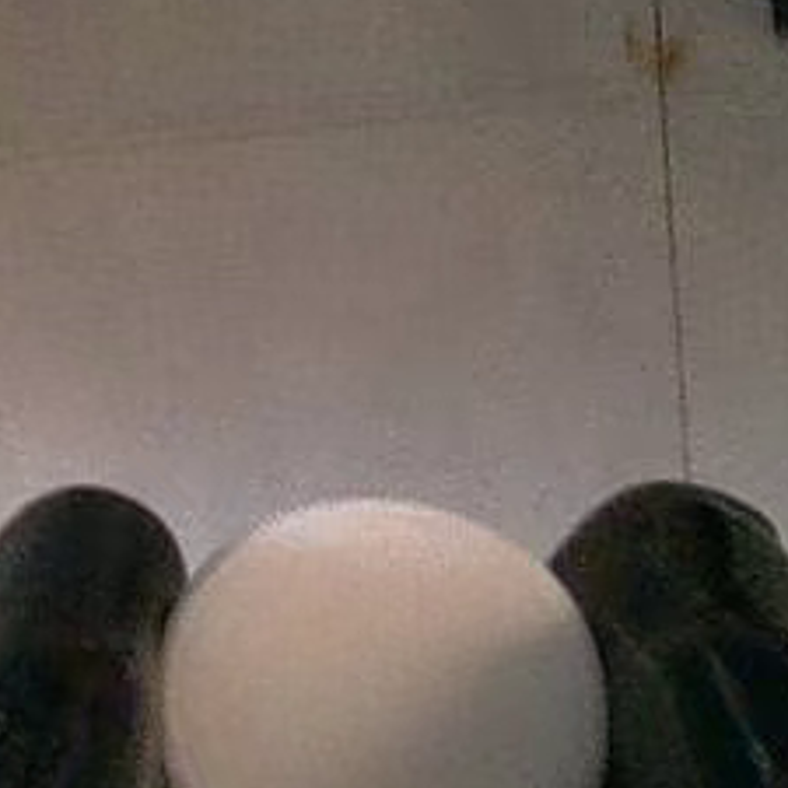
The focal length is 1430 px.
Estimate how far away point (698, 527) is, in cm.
9.2
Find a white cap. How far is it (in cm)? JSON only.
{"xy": [383, 695], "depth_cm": 8.3}
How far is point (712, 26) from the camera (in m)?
0.626
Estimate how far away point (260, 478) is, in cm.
65.2
